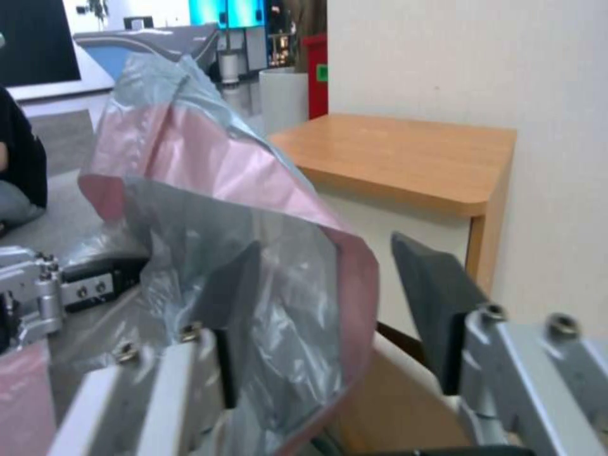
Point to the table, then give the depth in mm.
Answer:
[406, 149], 510 mm

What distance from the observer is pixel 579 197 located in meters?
0.57

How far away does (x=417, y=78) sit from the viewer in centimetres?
67.3

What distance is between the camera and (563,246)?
1.990 feet

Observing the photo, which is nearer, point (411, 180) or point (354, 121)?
point (411, 180)

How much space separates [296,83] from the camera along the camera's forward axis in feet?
3.71

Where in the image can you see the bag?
[254,190]

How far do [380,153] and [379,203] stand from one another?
4.46 inches

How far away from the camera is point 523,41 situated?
21.77 inches

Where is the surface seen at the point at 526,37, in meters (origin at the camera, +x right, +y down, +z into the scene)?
(0.395, -0.253, 0.550)

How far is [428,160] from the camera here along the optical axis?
45.7 centimetres

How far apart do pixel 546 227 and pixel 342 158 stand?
0.45m

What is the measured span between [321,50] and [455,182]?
68.2 centimetres

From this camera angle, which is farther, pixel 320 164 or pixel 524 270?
pixel 524 270

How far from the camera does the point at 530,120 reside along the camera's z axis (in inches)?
22.85

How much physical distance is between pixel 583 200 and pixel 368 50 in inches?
18.98

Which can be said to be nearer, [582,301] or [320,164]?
[320,164]

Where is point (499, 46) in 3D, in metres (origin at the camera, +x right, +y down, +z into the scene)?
(0.362, -0.252, 0.575)

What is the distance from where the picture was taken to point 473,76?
612 millimetres
